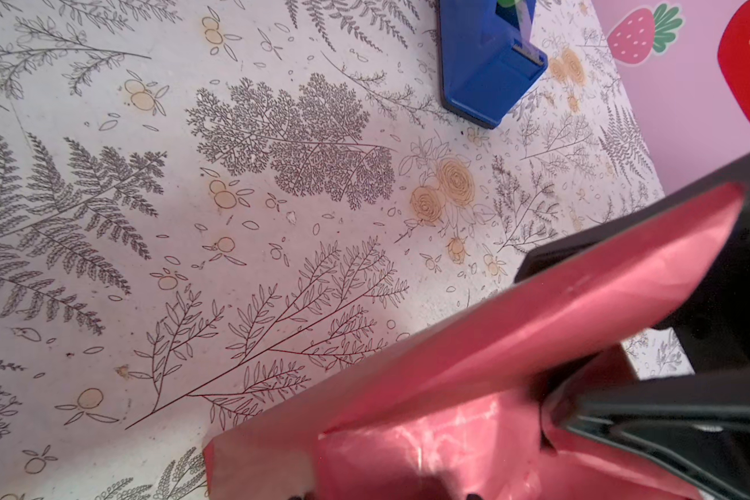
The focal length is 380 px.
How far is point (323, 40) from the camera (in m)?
0.271
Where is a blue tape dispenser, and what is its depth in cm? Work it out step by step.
Location: (487, 47)
Edge pixels: (438, 32), (530, 29)
Size in the image = √((530 − 438)² + (32 − 29)²) = 92 px
Real size ≈ 7.5 cm
Depth = focal length × real size ÷ size in the image = 380 × 7.5 ÷ 92 = 31.0 cm
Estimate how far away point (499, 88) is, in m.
0.304
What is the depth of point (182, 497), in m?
0.174
